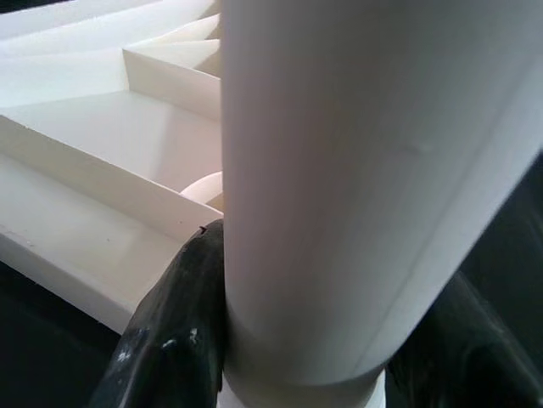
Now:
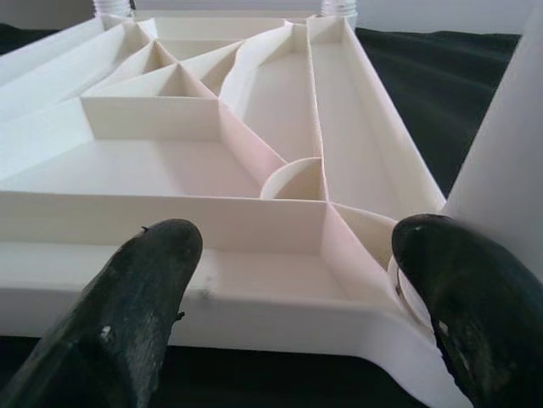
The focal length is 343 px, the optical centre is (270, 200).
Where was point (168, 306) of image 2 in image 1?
on the gripper
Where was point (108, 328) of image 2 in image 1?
on the gripper
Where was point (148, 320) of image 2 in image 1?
on the gripper
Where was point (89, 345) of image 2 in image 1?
on the gripper
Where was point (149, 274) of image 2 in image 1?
on the gripper
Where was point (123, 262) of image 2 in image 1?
on the gripper
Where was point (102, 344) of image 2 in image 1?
on the gripper
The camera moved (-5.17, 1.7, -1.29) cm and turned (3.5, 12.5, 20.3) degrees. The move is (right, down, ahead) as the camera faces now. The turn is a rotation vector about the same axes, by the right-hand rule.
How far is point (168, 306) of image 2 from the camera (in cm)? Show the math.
Match in image 1: it moves with the camera, so can't triangulate
Depth by eye ~ 7.4 cm
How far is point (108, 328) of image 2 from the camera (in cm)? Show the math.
Match in image 1: it moves with the camera, so can't triangulate
Depth by eye ~ 5.8 cm
